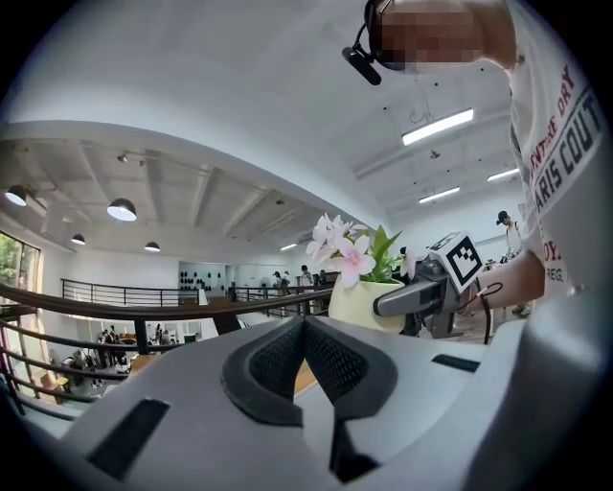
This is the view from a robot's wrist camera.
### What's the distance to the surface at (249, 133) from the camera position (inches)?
I'd say 48.1 in.

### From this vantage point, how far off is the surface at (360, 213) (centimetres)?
277.8 cm or so.

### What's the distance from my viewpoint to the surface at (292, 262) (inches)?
Maybe 252.9 in.

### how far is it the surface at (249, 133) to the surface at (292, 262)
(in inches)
Roughly 218.0 in.

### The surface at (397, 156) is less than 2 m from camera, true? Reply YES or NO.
NO

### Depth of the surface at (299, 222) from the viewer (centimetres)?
About 564.0 cm from the camera.

